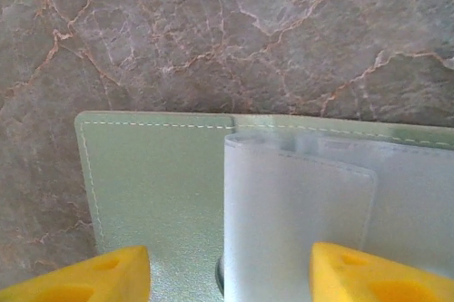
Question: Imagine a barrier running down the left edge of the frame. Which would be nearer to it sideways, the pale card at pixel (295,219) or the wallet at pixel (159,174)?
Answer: the wallet

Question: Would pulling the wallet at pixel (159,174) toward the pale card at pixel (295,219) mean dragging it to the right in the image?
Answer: yes

